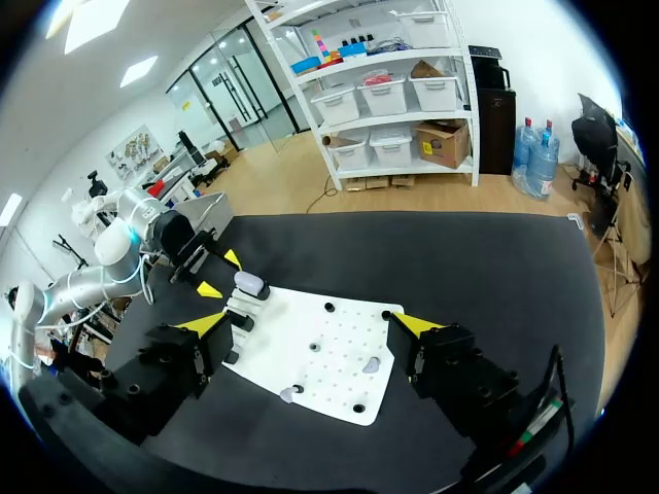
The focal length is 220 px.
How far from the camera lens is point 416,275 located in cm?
28.2

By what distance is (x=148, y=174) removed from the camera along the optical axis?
3171 mm

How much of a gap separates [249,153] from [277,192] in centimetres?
204.2

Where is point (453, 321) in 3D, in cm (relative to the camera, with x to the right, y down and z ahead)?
(16.8, 10.1, 21.6)

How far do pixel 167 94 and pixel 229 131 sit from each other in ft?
6.18

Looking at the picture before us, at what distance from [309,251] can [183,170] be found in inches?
168.93

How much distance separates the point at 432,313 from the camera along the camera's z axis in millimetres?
236

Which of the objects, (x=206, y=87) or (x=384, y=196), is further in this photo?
(x=206, y=87)

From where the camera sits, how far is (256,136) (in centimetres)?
382.3

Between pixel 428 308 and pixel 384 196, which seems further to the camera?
pixel 384 196

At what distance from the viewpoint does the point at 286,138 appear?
347.6cm

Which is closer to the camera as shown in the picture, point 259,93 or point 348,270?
point 348,270

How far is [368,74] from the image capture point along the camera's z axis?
0.97 metres

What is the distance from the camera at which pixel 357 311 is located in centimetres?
27.5

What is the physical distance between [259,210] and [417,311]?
203.8 centimetres

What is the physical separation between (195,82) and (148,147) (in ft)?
5.17

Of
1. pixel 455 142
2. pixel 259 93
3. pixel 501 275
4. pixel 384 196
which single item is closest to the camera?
pixel 501 275

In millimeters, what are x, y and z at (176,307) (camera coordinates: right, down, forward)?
(-338, 162, 429)

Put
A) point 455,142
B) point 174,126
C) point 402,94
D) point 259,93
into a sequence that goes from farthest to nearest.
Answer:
point 174,126 → point 259,93 → point 455,142 → point 402,94

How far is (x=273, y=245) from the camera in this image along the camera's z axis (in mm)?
445

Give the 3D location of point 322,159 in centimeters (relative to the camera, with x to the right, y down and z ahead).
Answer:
(6.6, -93.2, 238.5)

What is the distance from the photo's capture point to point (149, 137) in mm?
3023

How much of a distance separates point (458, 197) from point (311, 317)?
147.5 cm
